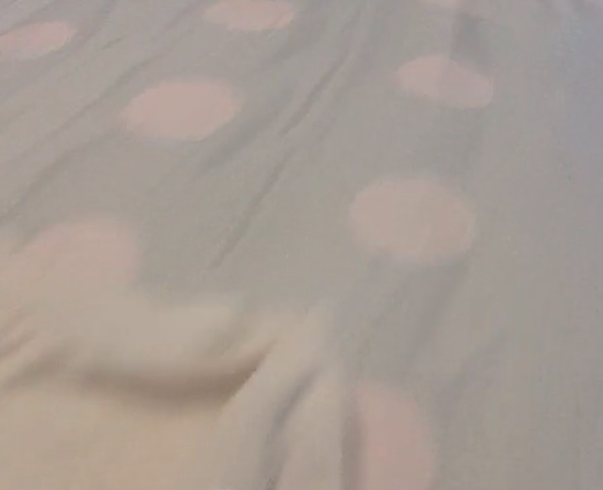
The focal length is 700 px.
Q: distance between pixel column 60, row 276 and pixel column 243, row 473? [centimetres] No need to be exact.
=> Measured in 3D, the distance from pixel column 60, row 276 to pixel column 243, row 473 is 15 centimetres.
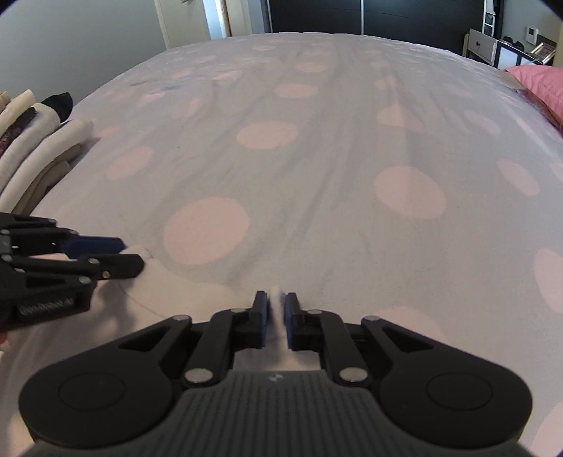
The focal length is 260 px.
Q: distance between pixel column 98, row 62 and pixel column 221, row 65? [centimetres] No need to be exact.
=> Measured in 3D, the distance from pixel column 98, row 62 to pixel column 221, row 65 is 156 centimetres.
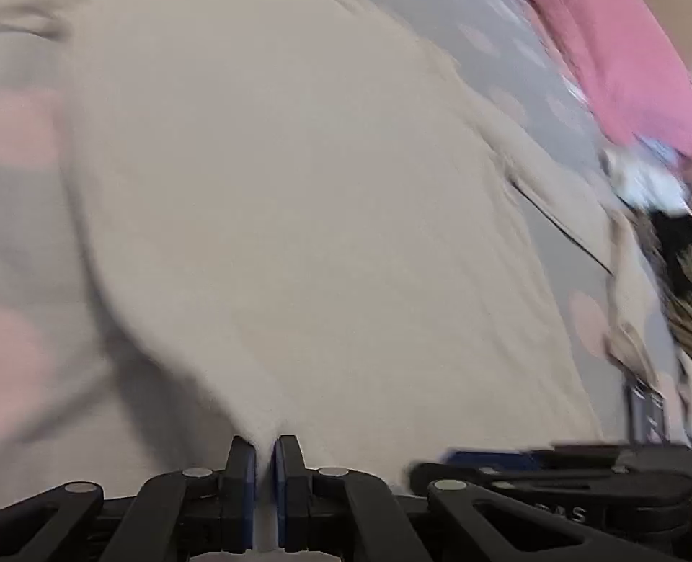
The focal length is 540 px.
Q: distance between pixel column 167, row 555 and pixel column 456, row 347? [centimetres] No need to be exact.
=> Measured in 3D, the distance from pixel column 167, row 555 to pixel column 456, row 347 is 30 centimetres.
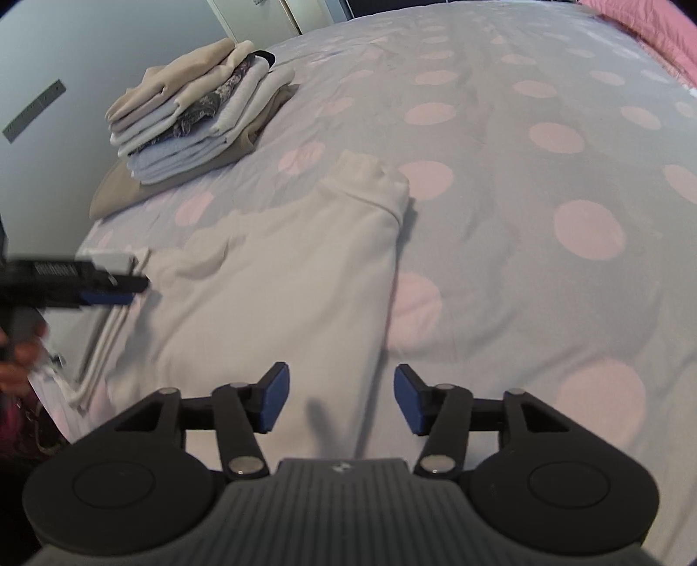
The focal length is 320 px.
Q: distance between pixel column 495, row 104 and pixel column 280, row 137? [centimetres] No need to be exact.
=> Measured in 3D, the distance from pixel column 495, row 104 to pixel column 280, row 137 is 34 centimetres.
